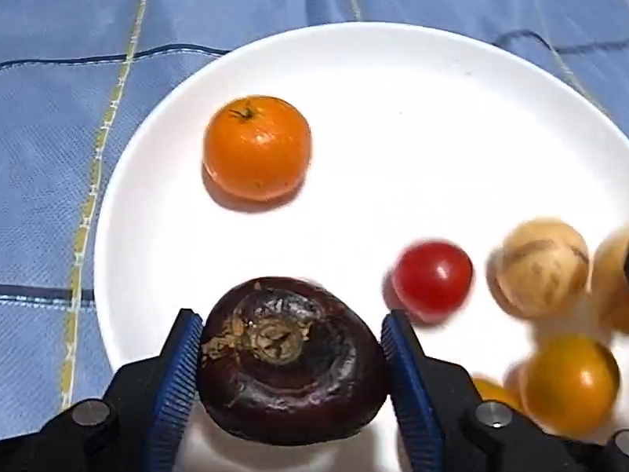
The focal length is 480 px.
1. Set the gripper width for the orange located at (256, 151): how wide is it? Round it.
about 0.04 m
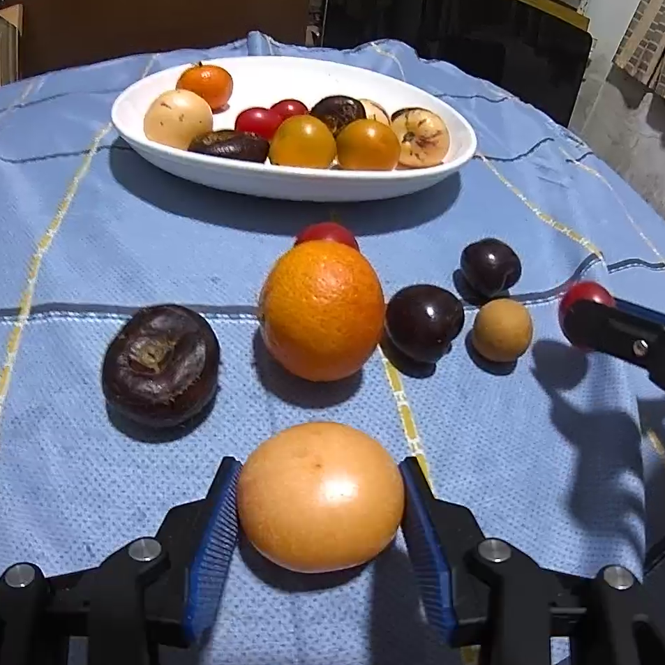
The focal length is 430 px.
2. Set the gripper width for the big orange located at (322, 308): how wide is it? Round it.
about 0.04 m
